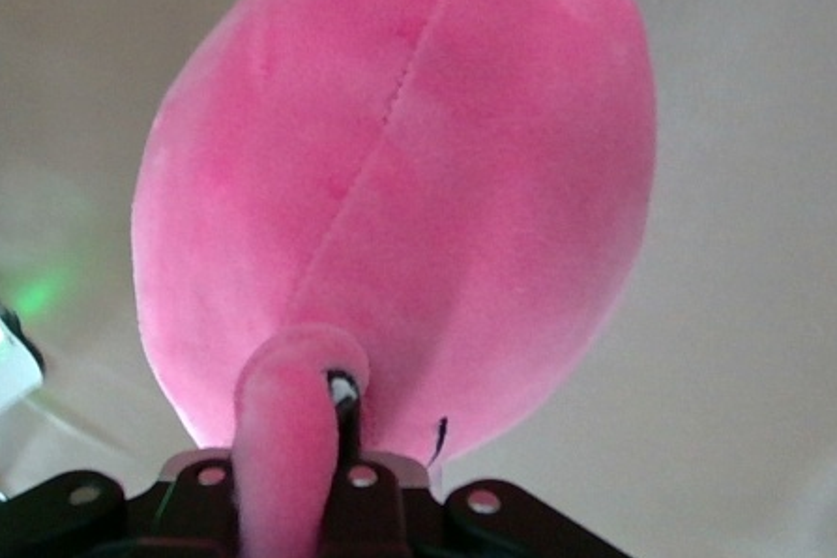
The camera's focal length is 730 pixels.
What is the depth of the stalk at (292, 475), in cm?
12.3
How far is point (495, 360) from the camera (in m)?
0.164
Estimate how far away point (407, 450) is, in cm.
15.7
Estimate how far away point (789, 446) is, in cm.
54.9
